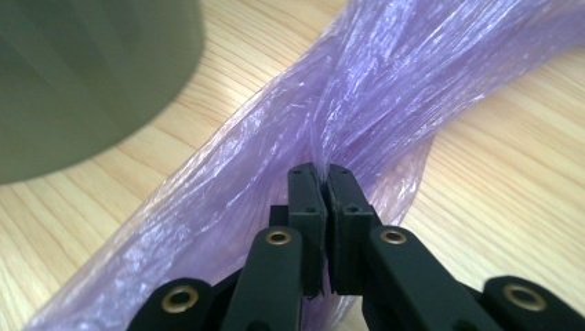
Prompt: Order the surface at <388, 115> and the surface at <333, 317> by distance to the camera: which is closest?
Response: the surface at <333, 317>

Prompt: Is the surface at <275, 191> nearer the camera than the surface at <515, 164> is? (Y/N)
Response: Y

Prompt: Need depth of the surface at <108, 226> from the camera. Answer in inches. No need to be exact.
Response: 4 inches

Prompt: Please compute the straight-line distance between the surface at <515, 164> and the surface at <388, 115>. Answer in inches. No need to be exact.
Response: 2 inches

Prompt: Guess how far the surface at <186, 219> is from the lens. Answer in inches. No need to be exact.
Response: 4 inches

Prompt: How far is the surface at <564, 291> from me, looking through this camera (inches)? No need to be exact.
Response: 4 inches

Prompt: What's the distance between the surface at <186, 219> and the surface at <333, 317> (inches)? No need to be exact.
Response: 2 inches

